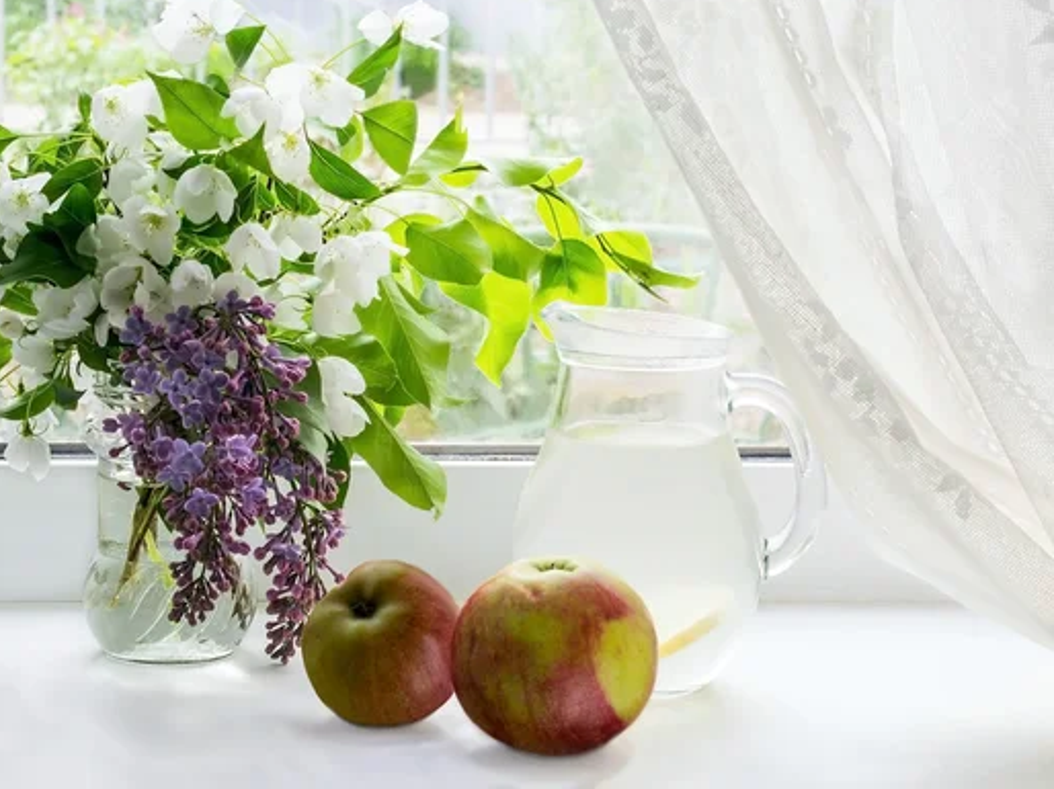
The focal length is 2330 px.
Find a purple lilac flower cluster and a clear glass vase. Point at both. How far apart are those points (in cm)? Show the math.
Purple lilac flower cluster: at (228, 458), depth ~ 97.6 cm
Clear glass vase: at (146, 570), depth ~ 110.9 cm
Difference across the image ~ 7.7 cm
Depth difference = 110.9 - 97.6 = 13.3 cm
Total distance = sqrt(difference across the image**2 + depth difference**2) = sqrt(7.7**2 + 13.3**2) = 15.4 cm
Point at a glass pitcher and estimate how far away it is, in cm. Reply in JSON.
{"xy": [661, 476], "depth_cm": 106.3}
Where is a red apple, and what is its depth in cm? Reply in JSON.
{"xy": [554, 656], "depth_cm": 99.7}
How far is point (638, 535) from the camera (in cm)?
106.7
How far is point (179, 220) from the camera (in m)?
1.020
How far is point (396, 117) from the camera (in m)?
1.041
